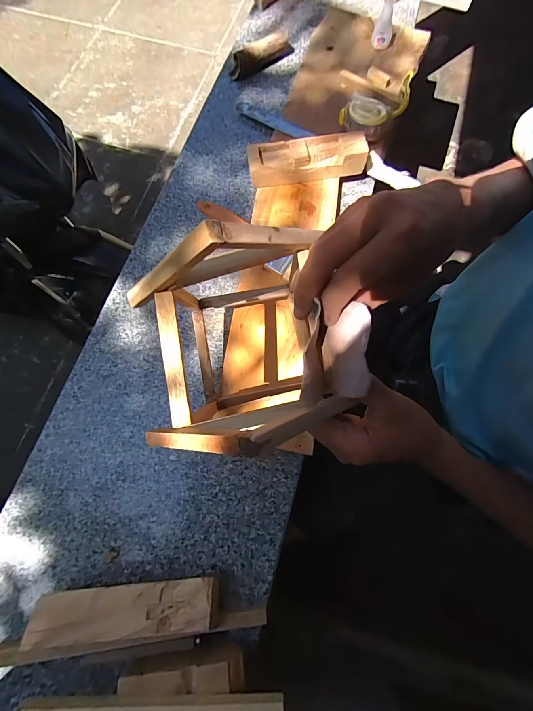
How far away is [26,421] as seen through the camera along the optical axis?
1.27 m

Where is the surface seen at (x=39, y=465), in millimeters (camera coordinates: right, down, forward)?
(-250, 121, 372)

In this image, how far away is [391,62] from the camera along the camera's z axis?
0.50m

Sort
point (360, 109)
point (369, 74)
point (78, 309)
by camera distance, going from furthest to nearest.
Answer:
1. point (78, 309)
2. point (369, 74)
3. point (360, 109)

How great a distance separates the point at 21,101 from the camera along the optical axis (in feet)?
2.18

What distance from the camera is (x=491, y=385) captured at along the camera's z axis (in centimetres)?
26.7

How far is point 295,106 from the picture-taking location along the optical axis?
19.43 inches

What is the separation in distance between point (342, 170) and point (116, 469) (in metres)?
0.48

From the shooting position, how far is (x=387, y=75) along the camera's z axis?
1.582 feet

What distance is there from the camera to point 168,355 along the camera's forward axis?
0.23 m

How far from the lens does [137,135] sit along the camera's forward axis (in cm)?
167.1

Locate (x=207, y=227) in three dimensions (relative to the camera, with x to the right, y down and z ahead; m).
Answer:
(-0.030, -0.067, 0.165)

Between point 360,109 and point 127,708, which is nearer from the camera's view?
point 127,708

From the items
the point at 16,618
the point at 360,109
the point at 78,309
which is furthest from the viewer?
the point at 78,309

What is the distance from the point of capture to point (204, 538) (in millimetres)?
345

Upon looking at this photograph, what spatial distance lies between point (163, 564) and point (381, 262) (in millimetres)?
360

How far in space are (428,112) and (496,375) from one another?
1631 mm

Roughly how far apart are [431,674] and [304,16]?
4.569ft

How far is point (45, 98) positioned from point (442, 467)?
2436 millimetres

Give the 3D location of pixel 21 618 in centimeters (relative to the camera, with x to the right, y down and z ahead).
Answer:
(-23.8, 25.6, 33.4)

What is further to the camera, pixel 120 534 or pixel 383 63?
pixel 383 63

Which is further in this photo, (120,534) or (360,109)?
(360,109)

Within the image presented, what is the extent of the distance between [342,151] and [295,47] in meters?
0.30
